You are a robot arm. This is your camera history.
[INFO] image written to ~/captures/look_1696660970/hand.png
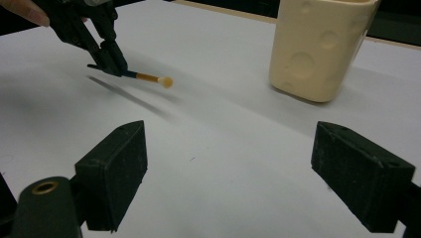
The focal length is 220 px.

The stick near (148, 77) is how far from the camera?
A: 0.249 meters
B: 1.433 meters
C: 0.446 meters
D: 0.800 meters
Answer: A
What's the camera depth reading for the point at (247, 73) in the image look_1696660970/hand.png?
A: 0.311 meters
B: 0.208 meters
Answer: A
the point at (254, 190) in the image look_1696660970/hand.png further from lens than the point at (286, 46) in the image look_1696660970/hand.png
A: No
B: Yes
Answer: A
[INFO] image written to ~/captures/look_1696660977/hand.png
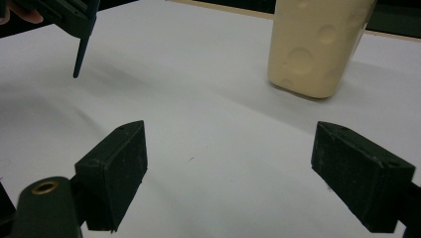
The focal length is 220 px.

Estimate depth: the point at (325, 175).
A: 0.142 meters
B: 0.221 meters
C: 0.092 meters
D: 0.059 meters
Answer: C
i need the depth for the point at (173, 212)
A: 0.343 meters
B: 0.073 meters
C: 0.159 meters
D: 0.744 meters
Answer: C
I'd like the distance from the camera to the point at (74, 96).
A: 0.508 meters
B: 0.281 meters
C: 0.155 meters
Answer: B
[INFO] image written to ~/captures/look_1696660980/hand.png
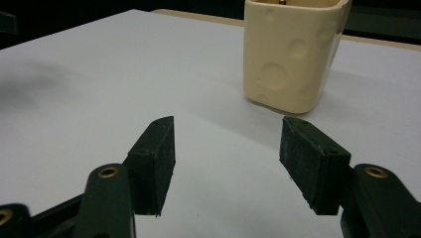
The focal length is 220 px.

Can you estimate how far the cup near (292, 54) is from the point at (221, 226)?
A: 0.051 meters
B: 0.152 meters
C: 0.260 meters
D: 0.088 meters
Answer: B
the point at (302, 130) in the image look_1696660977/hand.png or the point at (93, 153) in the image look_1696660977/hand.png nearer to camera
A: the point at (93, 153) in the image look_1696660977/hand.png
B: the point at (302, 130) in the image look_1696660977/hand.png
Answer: A
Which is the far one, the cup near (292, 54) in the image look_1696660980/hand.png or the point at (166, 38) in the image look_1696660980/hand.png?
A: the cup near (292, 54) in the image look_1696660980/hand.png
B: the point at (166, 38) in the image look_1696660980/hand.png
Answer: B
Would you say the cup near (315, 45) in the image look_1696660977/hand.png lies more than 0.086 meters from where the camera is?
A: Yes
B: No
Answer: A
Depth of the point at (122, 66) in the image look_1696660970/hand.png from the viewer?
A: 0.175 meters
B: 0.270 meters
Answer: B
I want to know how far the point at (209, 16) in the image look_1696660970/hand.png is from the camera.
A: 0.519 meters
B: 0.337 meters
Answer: A
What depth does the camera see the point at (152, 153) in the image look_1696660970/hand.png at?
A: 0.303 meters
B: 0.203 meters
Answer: B
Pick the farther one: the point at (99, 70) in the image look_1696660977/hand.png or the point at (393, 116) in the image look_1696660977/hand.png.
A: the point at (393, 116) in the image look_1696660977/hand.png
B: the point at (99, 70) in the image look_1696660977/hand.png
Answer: B
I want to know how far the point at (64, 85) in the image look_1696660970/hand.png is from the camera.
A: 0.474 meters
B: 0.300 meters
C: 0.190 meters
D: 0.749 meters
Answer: B
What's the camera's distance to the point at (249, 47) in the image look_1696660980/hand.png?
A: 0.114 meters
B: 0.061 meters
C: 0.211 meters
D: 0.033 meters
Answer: C
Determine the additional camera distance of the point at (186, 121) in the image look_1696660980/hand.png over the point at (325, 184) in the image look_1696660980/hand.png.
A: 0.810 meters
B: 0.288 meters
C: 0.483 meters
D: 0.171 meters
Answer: D
